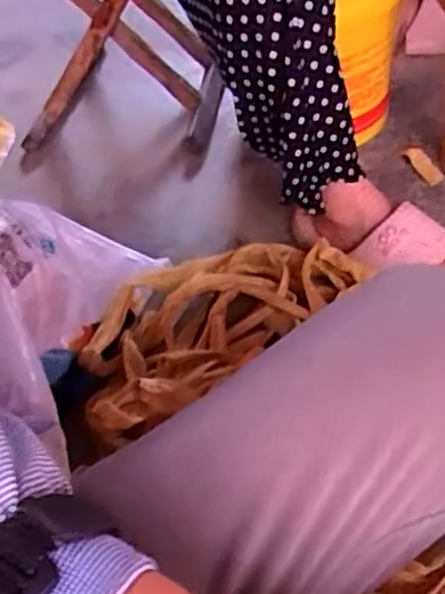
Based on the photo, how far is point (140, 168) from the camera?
3.612 ft

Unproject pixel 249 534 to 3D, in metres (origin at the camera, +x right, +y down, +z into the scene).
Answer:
(0.012, 0.103, 0.313)

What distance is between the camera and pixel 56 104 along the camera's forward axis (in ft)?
3.551

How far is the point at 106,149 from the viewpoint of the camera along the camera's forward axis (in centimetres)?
113.0

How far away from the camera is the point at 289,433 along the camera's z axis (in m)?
0.314

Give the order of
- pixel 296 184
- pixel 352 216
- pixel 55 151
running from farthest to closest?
pixel 55 151
pixel 352 216
pixel 296 184

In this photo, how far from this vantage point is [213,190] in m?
1.028

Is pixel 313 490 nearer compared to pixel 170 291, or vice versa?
pixel 313 490

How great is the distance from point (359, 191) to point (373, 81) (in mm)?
231

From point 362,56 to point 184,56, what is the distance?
334 mm

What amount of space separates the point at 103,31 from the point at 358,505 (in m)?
0.854

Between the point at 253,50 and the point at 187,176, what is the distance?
38.8cm

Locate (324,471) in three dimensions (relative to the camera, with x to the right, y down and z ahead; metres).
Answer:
(0.045, 0.075, 0.309)

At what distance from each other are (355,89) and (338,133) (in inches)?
10.43

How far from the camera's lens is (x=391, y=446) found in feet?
1.012

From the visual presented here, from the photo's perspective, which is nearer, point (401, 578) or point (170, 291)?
point (401, 578)

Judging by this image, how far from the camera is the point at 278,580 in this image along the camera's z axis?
31.4cm

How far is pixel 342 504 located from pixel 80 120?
0.950m

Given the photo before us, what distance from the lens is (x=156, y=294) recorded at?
845mm

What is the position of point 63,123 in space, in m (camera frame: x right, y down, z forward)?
(-0.243, -0.267, 1.154)

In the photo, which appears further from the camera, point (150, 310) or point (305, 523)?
point (150, 310)

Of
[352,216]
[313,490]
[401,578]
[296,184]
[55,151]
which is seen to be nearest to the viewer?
[313,490]

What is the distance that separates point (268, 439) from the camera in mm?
317
